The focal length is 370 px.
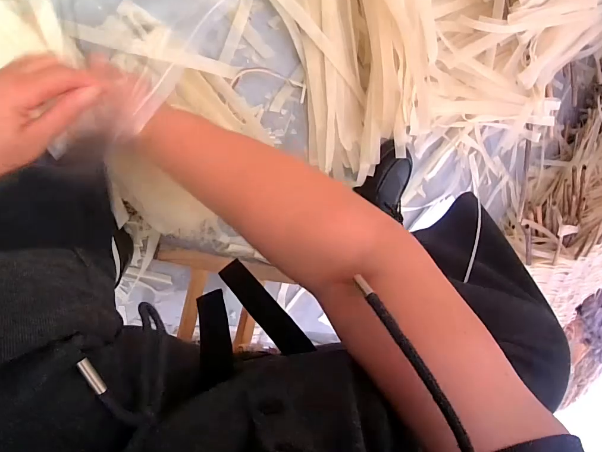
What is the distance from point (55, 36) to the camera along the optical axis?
0.773 feet

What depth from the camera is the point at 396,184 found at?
61.4 cm

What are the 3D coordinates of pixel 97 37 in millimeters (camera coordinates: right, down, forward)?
(-220, -211, 321)

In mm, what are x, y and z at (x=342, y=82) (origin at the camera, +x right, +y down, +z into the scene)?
(65, -196, 485)

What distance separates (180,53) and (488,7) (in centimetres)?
48.0

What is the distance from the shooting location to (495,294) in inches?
16.58

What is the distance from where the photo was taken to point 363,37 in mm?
463

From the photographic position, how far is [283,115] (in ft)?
1.67

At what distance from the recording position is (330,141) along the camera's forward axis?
53.0 cm

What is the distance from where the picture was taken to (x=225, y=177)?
10.21 inches

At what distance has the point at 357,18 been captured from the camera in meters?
0.44

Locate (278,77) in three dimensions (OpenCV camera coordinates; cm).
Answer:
(-2.4, -19.7, 46.4)

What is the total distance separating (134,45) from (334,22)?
260mm

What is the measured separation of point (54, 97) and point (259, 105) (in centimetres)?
31.7

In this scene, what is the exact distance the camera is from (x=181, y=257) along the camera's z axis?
550 mm
